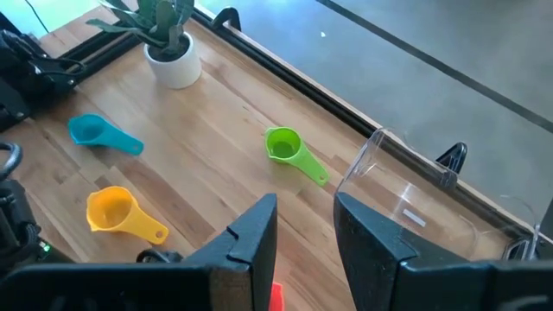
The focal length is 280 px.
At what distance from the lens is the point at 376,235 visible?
7.1 centimetres

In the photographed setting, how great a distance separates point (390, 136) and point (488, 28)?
2.02 metres

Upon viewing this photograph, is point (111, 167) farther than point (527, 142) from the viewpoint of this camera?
No

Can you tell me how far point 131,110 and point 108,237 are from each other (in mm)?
257

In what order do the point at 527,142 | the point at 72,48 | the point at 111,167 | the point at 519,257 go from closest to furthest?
the point at 519,257
the point at 111,167
the point at 72,48
the point at 527,142

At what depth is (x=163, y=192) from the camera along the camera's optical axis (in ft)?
1.64

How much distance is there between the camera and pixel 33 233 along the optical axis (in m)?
0.22

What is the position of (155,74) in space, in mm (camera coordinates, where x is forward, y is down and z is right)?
(587, -171, -267)

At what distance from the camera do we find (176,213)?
484mm

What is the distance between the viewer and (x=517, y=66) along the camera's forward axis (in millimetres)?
1762

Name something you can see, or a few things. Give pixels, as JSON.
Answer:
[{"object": "clear basket", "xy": [415, 199]}]

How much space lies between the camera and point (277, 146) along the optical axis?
0.53 m

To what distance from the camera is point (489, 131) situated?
1545 millimetres

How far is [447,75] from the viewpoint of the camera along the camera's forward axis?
1725 millimetres

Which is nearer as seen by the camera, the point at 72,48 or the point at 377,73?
the point at 72,48

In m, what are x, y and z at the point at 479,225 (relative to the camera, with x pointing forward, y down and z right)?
(0.482, 0.121, 0.341)

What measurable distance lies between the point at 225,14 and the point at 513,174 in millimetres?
1593

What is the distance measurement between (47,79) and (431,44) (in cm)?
203.2
